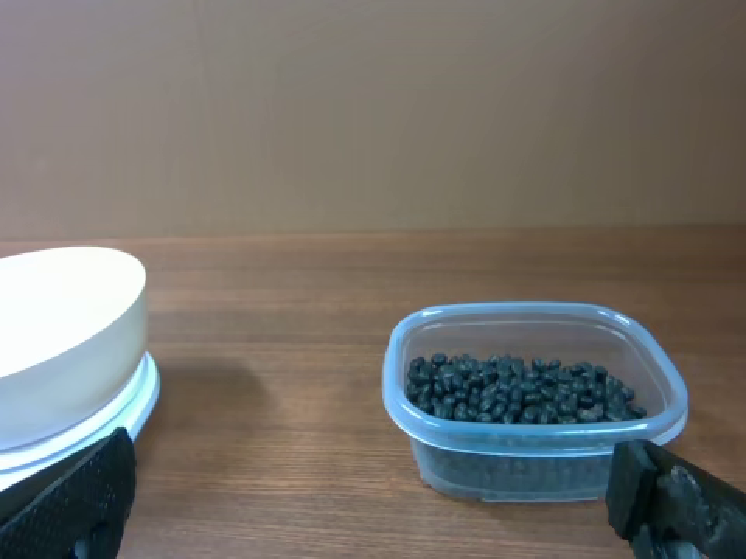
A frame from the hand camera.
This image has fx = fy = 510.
After a forward step of 32cm, would the gripper's fingertips sit short of the glossy white round bowl at (17, 334)? (Y/N)
N.

Tell me: which way should the gripper move sideways to line up with the glossy white round bowl at (17, 334), left or right?
left

